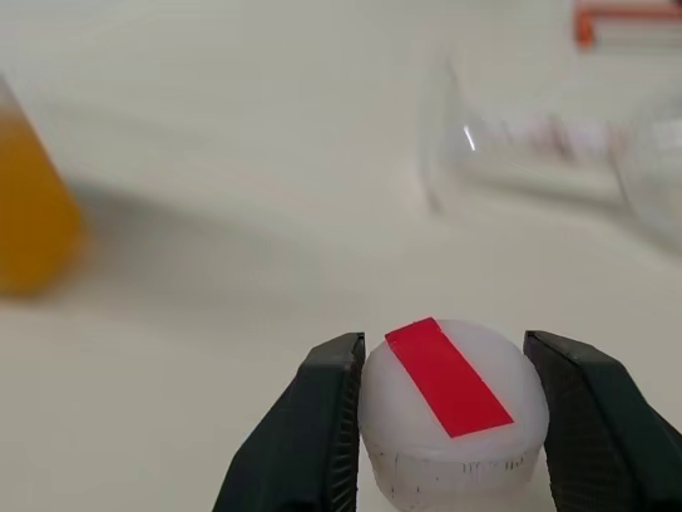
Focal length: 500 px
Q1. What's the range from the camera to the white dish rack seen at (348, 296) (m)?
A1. This photo doesn't show any white dish rack.

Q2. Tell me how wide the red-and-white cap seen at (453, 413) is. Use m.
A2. The red-and-white cap seen at (453, 413): about 0.032 m.

